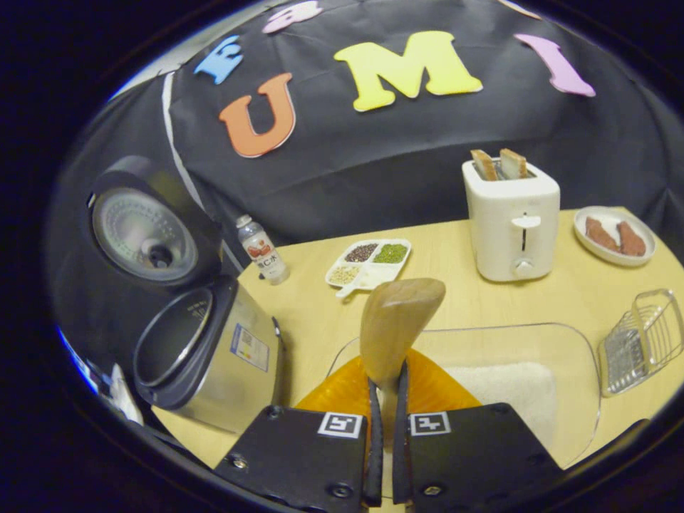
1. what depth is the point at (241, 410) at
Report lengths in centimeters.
16.6 cm.
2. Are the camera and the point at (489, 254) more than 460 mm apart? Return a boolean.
False
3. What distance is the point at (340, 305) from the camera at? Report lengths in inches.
Estimated at 15.7 in.
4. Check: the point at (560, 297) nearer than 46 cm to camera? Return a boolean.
True
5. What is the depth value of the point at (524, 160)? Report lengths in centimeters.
It's roughly 22.4 cm from the lens.
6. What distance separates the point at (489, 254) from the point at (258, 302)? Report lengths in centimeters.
Estimated: 49.3 cm.
